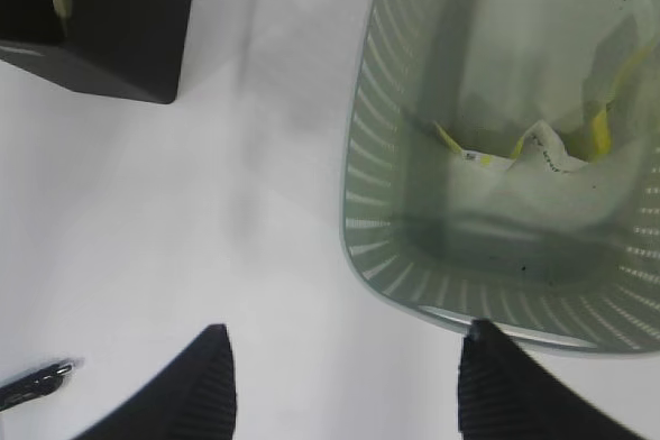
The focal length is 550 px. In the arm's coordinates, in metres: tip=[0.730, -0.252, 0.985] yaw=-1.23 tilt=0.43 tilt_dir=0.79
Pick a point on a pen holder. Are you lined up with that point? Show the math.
Pen holder: pixel (99, 29)
Going straight down, the gripper lands at: (394, 264)
Gap right in the picture ≈ -0.138 m
Gap up in the picture ≈ 0.110 m
Picture right, in the arm's axes = (cos(yaw), sin(yaw)) = (cos(-1.23), sin(-1.23)) = (0.334, -0.942)
Picture up, in the arm's axes = (-sin(yaw), cos(yaw)) = (0.942, 0.334)
Move = gap right × picture right + gap up × picture up = -0.138 × (0.334, -0.942) + 0.110 × (0.942, 0.334) = (0.058, 0.167) m
New position = tip + move = (0.730, -0.252) + (0.058, 0.167) = (0.788, -0.085) m
Length of the move = √(0.058² + 0.167²) = 0.177 m
Lined up (within 0.02 m)? 0.177 ≥ 0.02, so no
